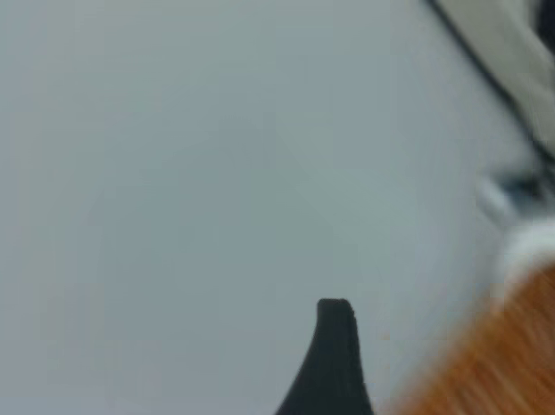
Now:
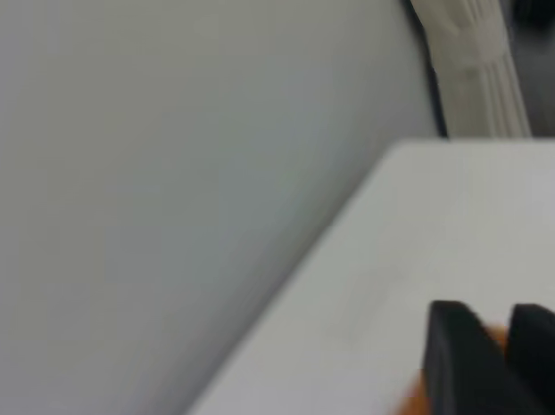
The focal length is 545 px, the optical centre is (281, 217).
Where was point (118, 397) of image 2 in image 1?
out of view
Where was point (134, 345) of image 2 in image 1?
out of view
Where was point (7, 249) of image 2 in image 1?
[149, 411]
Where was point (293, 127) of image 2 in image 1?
[405, 235]
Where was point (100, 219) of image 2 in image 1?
[230, 365]
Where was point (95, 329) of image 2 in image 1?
out of view
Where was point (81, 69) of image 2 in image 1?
[197, 227]
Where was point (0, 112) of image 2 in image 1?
[132, 282]
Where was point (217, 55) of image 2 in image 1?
[318, 184]
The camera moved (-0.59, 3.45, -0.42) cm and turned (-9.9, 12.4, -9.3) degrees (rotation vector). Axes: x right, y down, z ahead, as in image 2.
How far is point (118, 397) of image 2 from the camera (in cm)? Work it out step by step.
In image 1: out of view, so can't triangulate
Depth by eye: about 64.4 cm
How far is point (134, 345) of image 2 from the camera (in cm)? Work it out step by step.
In image 1: out of view, so can't triangulate
Depth by eye: about 64.4 cm
